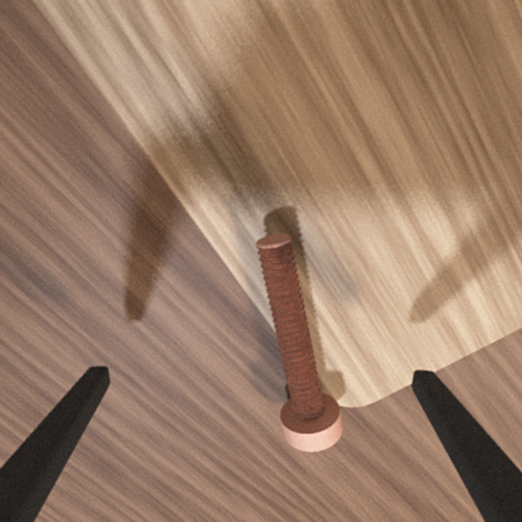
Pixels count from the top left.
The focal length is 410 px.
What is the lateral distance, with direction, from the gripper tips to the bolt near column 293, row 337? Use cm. right: 1.1 cm
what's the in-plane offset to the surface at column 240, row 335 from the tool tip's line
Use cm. left: 0.7 cm; up: 0.1 cm
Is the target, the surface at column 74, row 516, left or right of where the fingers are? left
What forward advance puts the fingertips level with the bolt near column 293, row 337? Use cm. ~0.8 cm
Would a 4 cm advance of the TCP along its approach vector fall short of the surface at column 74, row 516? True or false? false
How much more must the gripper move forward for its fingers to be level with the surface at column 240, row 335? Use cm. ~2.5 cm
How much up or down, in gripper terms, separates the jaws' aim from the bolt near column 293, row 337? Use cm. up: 1.0 cm
